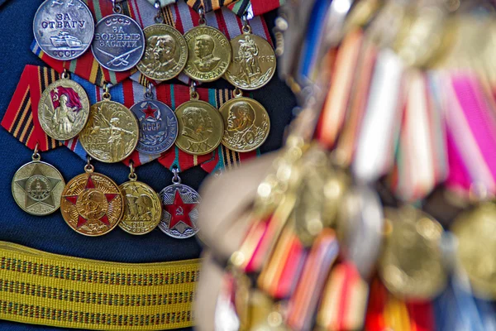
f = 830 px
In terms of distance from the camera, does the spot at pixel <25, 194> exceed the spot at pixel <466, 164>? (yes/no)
Yes

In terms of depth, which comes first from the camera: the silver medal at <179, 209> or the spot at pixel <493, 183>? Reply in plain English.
The spot at pixel <493, 183>, by the look of it.

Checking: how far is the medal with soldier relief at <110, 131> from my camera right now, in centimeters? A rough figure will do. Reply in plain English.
About 52 centimetres from the camera.

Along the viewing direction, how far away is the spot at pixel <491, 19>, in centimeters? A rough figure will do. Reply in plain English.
I'd say 28 centimetres.

